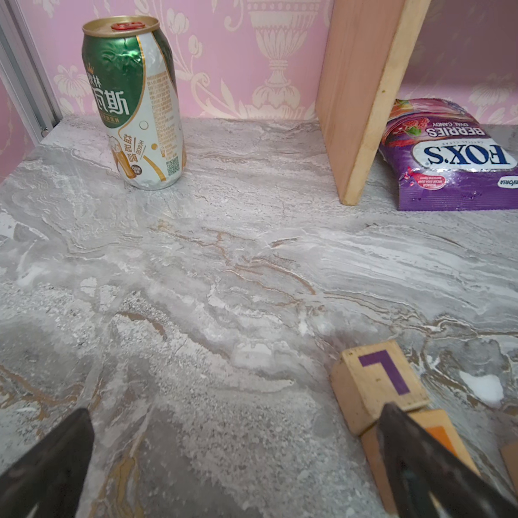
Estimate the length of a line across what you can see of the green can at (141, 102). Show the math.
Actual size ≈ 6.1 cm
Edge pixels: (97, 108), (177, 98)
Apparent size = √((177 - 97)² + (108 - 98)²) = 81 px
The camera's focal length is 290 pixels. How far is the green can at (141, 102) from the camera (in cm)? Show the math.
Depth = focal length · actual size / apparent size = 290 · 6.1 / 81 = 21.8 cm
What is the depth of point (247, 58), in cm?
36.5
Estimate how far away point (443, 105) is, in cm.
30.6
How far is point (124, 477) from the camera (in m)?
0.135
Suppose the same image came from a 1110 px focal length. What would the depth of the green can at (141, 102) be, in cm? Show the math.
Depth = focal length · actual size / apparent size = 1110 · 6.1 / 81 = 83.6 cm
